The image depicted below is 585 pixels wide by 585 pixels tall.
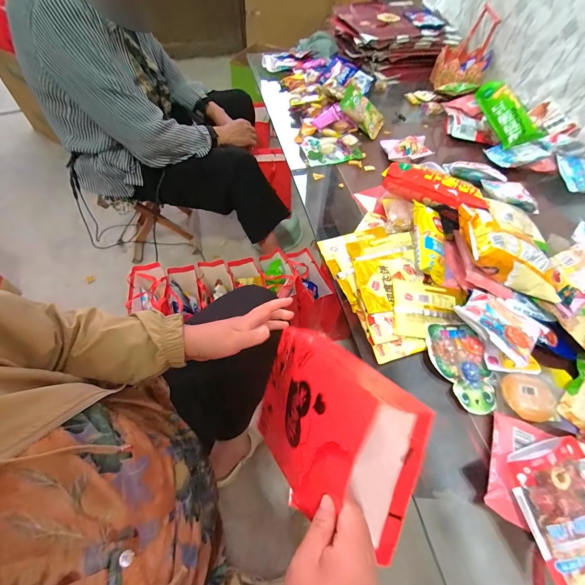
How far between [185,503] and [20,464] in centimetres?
21.7

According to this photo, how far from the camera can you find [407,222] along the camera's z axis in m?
0.607

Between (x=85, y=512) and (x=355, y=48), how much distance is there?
1.398m

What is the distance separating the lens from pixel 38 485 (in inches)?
8.60

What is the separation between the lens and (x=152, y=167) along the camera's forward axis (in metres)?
0.830

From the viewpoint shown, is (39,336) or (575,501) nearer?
(39,336)

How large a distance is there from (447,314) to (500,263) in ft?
0.387

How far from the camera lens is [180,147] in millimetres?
790

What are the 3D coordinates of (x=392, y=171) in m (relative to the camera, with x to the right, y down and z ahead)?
(0.209, -0.254, 0.618)

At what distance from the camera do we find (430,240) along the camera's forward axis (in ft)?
1.771

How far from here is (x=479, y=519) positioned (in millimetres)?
749

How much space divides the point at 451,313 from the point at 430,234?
150 millimetres

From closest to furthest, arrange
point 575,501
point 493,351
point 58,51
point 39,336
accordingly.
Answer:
point 39,336 → point 575,501 → point 493,351 → point 58,51

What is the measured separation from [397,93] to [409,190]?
2.600ft

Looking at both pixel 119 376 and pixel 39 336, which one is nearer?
pixel 39 336

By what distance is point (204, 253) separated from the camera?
1.294 metres

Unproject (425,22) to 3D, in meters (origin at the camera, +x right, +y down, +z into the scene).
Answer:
(0.477, -0.968, 1.058)

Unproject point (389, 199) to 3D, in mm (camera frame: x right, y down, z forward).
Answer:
(220, -211, 669)

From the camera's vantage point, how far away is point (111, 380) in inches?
15.36

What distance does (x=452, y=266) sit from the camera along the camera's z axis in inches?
22.45

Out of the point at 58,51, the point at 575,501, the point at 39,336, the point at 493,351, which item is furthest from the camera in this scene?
the point at 58,51

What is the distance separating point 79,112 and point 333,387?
0.877 metres

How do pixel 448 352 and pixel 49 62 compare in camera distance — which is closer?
pixel 448 352
